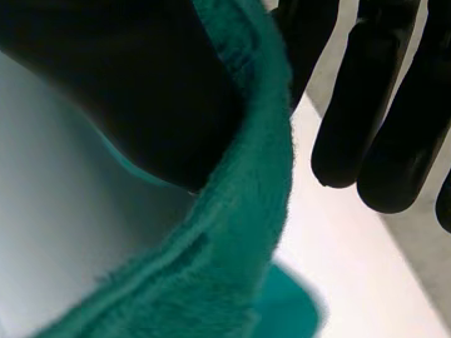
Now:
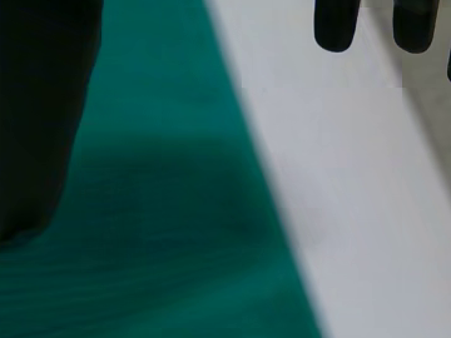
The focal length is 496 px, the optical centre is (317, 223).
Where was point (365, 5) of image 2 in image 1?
[315, 110]
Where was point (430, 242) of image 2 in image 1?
[387, 300]
